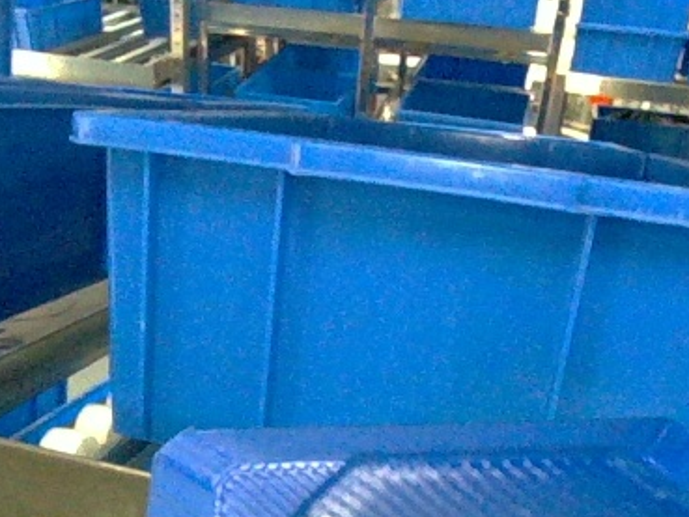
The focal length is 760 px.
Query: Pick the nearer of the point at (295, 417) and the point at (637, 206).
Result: The point at (637, 206)
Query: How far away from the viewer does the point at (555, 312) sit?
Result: 32.4 cm
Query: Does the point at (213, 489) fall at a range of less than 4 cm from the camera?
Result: No
